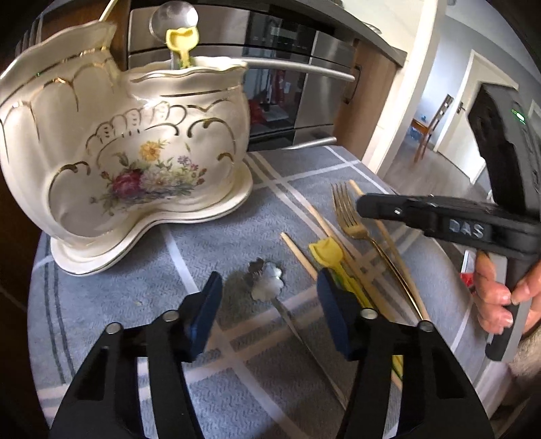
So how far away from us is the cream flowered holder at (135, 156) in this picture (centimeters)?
8.6 centimeters
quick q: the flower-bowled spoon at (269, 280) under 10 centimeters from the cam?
nope
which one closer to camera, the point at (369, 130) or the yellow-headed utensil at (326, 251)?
the yellow-headed utensil at (326, 251)
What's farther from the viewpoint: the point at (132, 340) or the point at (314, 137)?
the point at (314, 137)
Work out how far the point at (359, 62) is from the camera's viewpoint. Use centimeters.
47.7 centimeters
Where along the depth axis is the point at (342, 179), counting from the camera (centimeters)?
24.1 centimeters
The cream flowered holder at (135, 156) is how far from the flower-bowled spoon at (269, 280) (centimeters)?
11.3 centimeters
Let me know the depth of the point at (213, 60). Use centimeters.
11.4 centimeters
